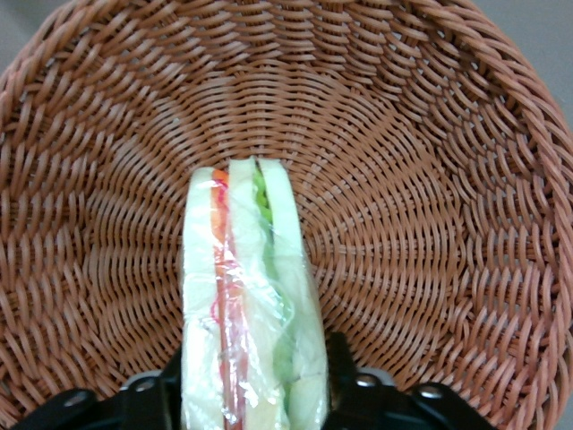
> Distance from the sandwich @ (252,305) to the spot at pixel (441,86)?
141 mm
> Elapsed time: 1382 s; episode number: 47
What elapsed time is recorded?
The recorded elapsed time is 1382 s.
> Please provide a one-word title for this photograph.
Sandwich
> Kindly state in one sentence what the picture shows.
The picture shows a plastic-wrapped sandwich in front of the interior of a brown woven basket, with black gripper parts at the lower edge.
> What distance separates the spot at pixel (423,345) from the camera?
193 mm
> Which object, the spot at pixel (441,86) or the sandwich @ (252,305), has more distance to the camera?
the spot at pixel (441,86)
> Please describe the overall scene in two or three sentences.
A sandwich in clear plastic wrapping is positioned over a round, brown woven basket. Layers of white bread with red, orange and green fillings are visible through the wrapping. Black gripper parts appear at the bottom of the view, and a grey surface is visible at the upper corners.
